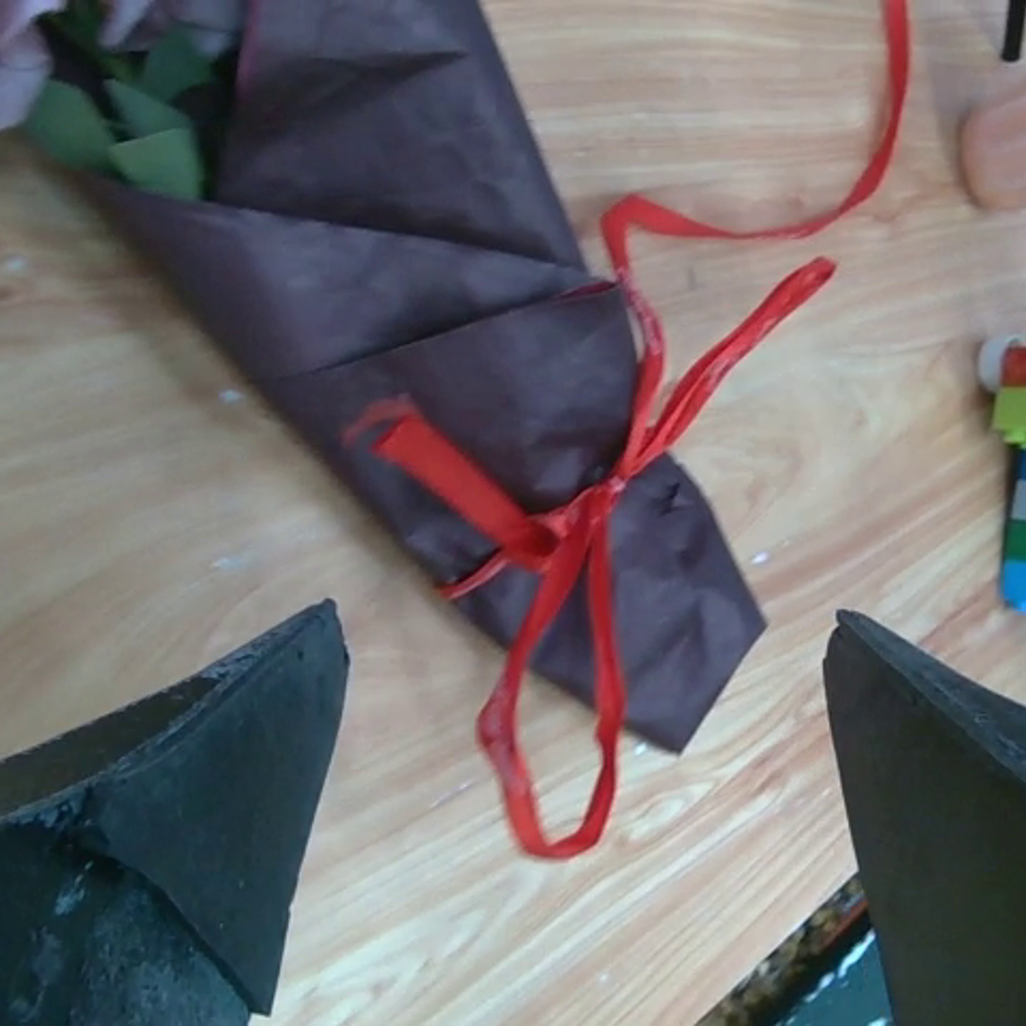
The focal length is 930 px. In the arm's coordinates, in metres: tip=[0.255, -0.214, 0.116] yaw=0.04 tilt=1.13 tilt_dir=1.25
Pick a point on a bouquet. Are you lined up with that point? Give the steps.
Bouquet: at (291, 137)
Where the gripper would land if it went straight down: (327, 625)
Gap right in the image ≈ -0.032 m
Gap up in the image ≈ 0.097 m
Image right, in the arm's axes = (cos(yaw), sin(yaw)) = (cos(0.04), sin(0.04)) = (0.999, 0.040)
Image up, in the arm's axes = (-sin(yaw), cos(yaw)) = (-0.040, 0.999)
Move = gap right × image right + gap up × image up = -0.032 × (0.999, 0.040) + 0.097 × (-0.040, 0.999) = (-0.036, 0.096) m
Target = tip + move = (0.255, -0.214) + (-0.036, 0.096) = (0.219, -0.118) m
Distance to move = √((-0.036)² + 0.096²) = 0.103 m
Lined up (within 0.02 m)? 0.103 ≥ 0.02, so no
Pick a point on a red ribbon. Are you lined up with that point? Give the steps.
Red ribbon: at (548, 543)
Where the gripper would land if it went straight down: (327, 625)
Gap right in the image ≈ 0.048 m
Gap up in the image ≈ 0.022 m
Image right, in the arm's axes = (cos(yaw), sin(yaw)) = (cos(0.04), sin(0.04)) = (0.999, 0.040)
Image up, in the arm's axes = (-sin(yaw), cos(yaw)) = (-0.040, 0.999)
Move = gap right × image right + gap up × image up = 0.048 × (0.999, 0.040) + 0.022 × (-0.040, 0.999) = (0.047, 0.024) m
Target = tip + move = (0.255, -0.214) + (0.047, 0.024) = (0.302, -0.190) m
Distance to move = √(0.047² + 0.024²) = 0.053 m
Lined up (within 0.02 m)? 0.053 ≥ 0.02, so no
